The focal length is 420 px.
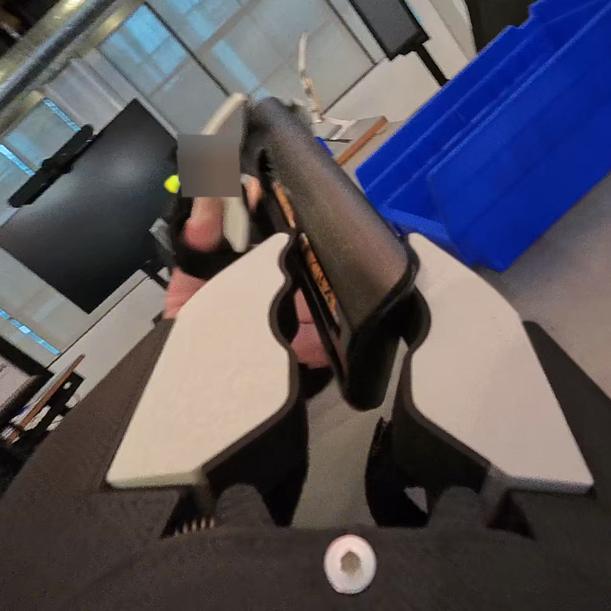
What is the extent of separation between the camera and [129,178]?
11.693 feet

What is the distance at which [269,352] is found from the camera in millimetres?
86

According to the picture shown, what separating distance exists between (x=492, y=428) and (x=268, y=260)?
0.223 feet

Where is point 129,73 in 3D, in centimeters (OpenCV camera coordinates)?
(-182.9, -249.3, 453.5)

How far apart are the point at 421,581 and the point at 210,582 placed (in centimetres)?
2.4

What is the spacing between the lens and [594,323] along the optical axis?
219mm

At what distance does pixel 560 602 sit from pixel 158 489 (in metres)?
0.053

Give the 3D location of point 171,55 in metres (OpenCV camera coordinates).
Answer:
(-1.404, -2.702, 4.504)

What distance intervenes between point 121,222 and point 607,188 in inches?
152.13

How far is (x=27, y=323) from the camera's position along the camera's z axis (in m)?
5.286

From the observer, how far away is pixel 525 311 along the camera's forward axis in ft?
0.868

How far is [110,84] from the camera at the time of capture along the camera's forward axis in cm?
452.7

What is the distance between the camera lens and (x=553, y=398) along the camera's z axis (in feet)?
0.237

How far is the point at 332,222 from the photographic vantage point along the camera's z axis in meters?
0.119

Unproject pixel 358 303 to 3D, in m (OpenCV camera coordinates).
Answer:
(0.013, -0.001, 0.099)

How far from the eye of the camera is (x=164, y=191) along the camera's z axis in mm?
3581
